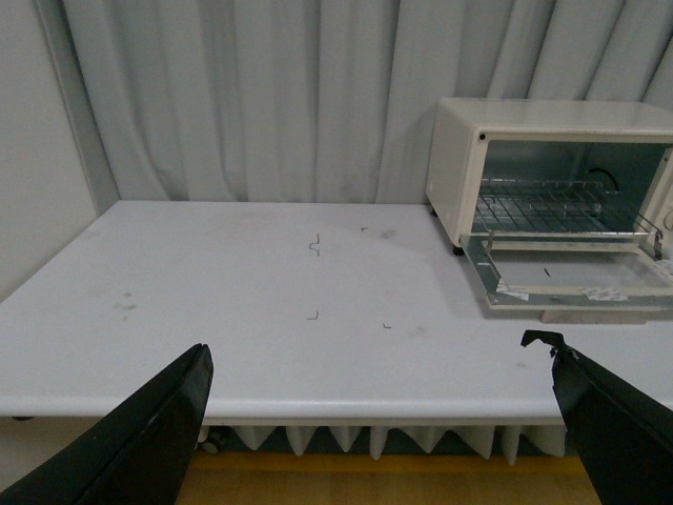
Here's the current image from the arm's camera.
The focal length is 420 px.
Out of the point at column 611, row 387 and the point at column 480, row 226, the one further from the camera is the point at column 480, row 226.
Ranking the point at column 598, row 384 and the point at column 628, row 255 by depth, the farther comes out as the point at column 628, row 255.
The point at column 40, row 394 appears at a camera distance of 41.1 cm.
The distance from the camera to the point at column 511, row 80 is 69.0 cm.
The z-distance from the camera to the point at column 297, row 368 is 44.6 cm.
